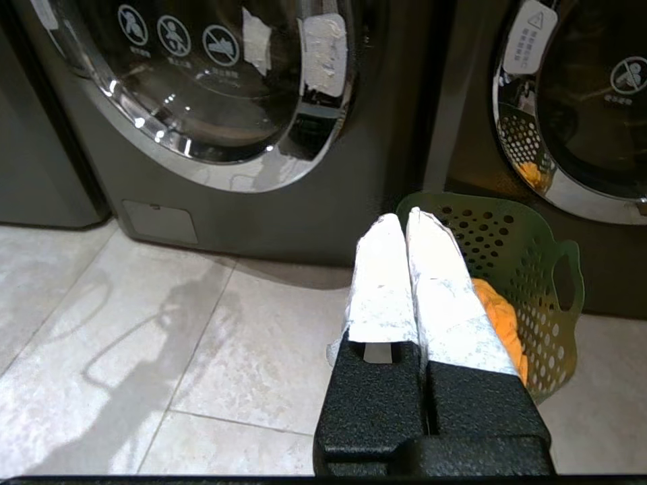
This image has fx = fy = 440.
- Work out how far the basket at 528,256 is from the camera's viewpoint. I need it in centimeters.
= 79.4
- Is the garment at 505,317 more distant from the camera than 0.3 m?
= Yes
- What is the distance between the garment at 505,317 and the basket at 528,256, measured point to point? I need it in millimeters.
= 131
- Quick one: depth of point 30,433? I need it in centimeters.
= 82.5
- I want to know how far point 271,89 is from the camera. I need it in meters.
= 0.776
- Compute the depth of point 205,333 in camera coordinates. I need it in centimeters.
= 96.1
